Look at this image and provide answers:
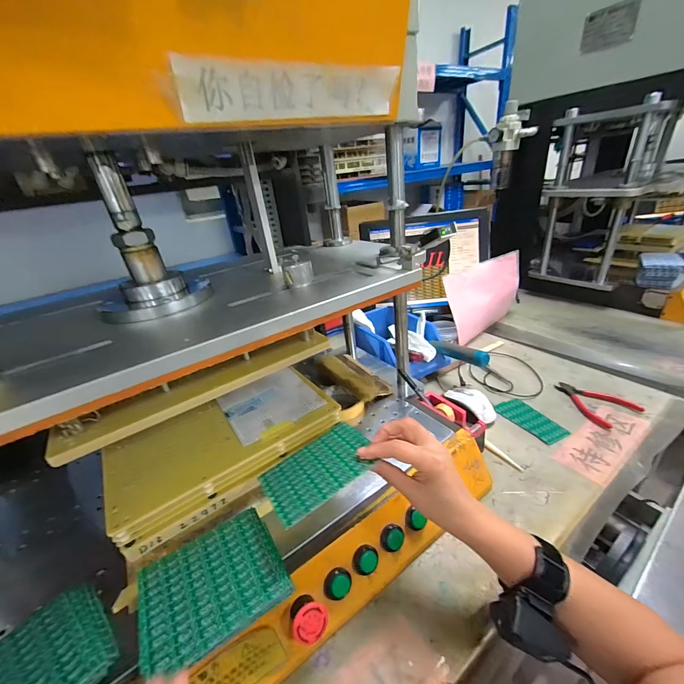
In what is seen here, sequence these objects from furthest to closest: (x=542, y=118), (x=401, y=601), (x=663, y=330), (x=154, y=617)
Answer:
(x=542, y=118) > (x=663, y=330) > (x=401, y=601) > (x=154, y=617)

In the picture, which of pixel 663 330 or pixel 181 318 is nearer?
pixel 181 318

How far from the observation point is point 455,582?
388 mm

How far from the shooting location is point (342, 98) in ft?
1.053

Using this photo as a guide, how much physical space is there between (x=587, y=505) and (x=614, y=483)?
0.241 feet

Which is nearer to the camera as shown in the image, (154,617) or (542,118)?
(154,617)

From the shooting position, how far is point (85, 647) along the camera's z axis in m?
0.281

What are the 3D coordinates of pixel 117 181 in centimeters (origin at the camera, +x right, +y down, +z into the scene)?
(-25.1, -17.9, 38.0)

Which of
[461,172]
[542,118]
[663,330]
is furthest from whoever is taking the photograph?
[461,172]

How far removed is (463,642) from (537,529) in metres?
0.179

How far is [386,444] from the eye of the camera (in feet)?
1.088

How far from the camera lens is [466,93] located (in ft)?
7.475

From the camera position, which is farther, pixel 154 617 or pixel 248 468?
pixel 248 468

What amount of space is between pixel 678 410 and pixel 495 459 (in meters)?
0.378

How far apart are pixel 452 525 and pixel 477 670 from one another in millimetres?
176

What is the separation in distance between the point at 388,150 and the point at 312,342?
0.964 ft

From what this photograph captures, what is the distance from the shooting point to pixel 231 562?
335 mm

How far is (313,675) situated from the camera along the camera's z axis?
332 mm

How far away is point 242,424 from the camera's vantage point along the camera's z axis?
1.487 ft

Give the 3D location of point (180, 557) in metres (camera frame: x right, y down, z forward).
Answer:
(-0.174, 0.233, 0.344)

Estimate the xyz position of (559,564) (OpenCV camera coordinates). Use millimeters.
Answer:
(212, 216, 298)

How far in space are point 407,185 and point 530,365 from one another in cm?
195.6

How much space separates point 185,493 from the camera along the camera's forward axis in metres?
0.368
